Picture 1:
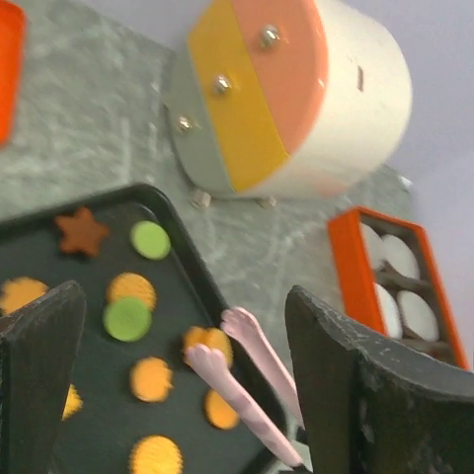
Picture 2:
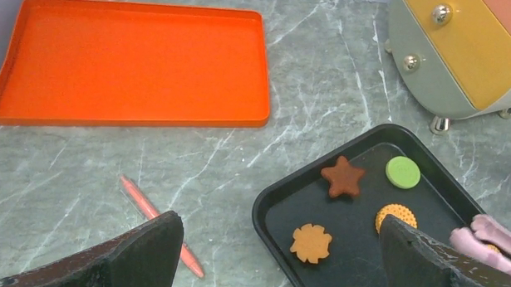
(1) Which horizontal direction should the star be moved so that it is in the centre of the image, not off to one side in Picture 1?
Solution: right
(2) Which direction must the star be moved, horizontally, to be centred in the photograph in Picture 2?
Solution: left
